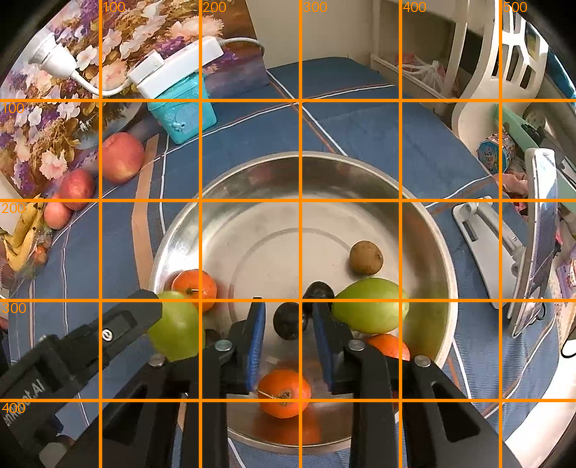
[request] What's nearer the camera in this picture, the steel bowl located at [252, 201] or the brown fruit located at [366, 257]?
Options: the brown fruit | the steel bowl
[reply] the brown fruit
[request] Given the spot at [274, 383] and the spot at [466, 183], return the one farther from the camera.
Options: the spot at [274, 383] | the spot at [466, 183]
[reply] the spot at [466, 183]
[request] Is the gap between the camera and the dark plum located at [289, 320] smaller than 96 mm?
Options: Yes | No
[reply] No
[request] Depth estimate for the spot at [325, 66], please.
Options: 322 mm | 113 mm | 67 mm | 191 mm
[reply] 322 mm
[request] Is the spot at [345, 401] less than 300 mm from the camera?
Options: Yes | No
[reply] Yes
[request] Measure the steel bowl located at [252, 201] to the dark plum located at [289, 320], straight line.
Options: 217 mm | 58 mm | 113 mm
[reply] 113 mm
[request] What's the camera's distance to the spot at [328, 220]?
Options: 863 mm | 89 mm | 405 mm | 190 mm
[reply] 190 mm
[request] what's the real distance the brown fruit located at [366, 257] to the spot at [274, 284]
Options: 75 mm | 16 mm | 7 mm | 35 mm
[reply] 75 mm
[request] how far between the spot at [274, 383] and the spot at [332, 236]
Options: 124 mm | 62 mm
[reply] 124 mm
